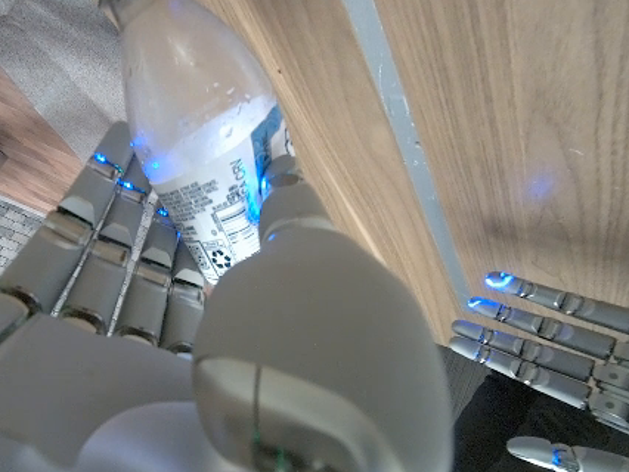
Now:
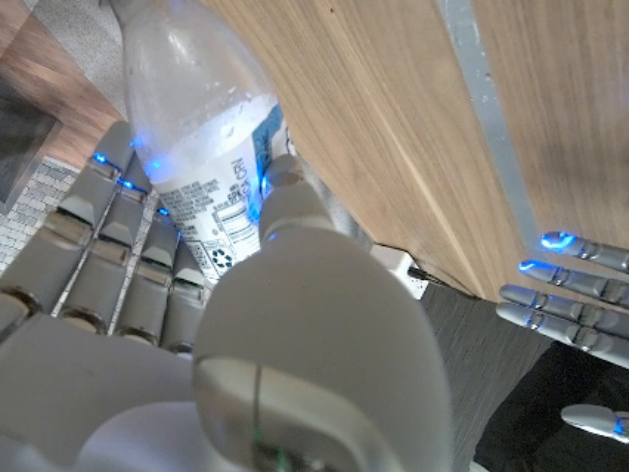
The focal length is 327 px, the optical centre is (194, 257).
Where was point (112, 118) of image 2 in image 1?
[63, 153]
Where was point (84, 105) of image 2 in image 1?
[33, 139]
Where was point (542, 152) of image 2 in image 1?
[465, 213]
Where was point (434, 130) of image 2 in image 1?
[374, 186]
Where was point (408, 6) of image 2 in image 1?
[347, 76]
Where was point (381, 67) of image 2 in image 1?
[325, 126]
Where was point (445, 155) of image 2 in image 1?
[383, 209]
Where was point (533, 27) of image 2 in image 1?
[452, 107]
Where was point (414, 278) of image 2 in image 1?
hidden
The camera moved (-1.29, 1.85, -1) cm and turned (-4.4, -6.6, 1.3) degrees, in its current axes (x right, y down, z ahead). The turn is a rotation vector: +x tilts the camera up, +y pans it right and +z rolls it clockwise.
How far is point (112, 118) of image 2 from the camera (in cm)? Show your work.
Same point in image 1: (63, 153)
Lens distortion: small, but non-square pixels can throw off triangulation
Depth ≈ 42.0 cm
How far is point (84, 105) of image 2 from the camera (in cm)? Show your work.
Same point in image 1: (33, 139)
Lens distortion: small, but non-square pixels can throw off triangulation
Depth ≈ 40.1 cm
